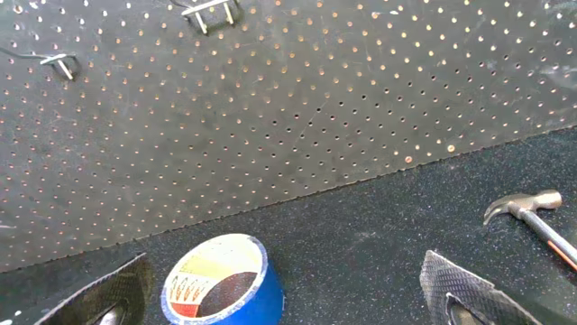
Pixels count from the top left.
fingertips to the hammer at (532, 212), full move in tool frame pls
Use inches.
Move the gripper 8.2 inches to the right, 3.2 inches down and 5.2 inches forward.
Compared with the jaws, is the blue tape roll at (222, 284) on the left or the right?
Left, that's it.
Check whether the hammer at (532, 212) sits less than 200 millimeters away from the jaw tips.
no
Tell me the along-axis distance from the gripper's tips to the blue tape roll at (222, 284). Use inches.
Still 5.0 inches.
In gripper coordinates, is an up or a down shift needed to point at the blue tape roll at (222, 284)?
The gripper should go down.
